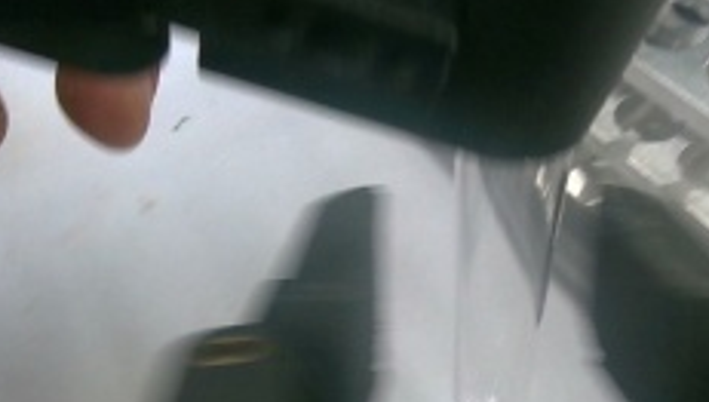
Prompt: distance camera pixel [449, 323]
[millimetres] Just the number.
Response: 194

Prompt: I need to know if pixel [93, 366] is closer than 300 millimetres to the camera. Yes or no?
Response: Yes.

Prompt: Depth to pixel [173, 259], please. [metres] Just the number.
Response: 0.227

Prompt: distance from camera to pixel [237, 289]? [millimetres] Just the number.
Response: 215

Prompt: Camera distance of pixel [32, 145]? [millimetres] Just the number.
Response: 274

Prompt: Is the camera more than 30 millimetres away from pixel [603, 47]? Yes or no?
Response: Yes.

